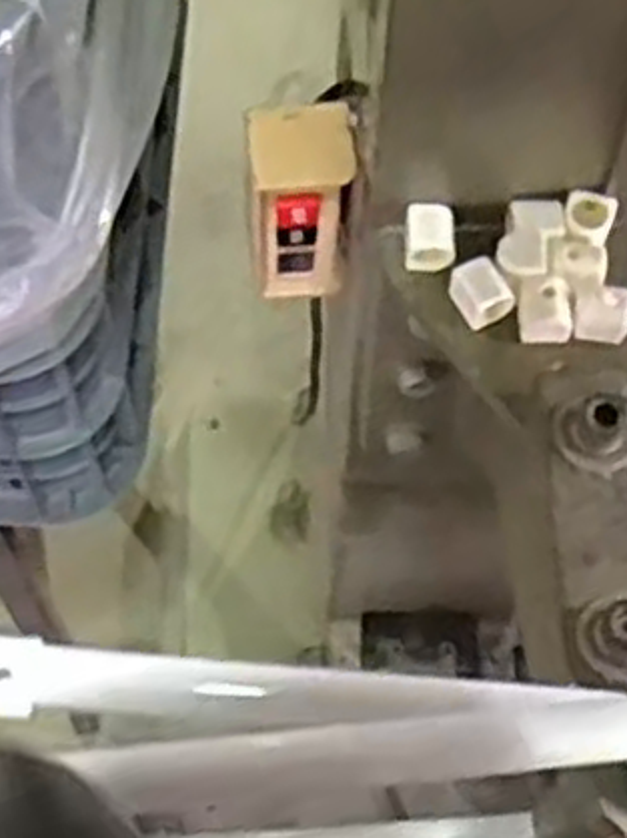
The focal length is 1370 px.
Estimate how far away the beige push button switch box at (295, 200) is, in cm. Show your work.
Edge pixels: (300, 104), (309, 298)
Actual size: about 9.6 cm
Size in the image = sqrt((309 - 300)^2 + (298 - 104)^2) = 194 px
Depth = focal length * actual size / size in the image = 1370 * 9.6 / 194 = 67.8 cm
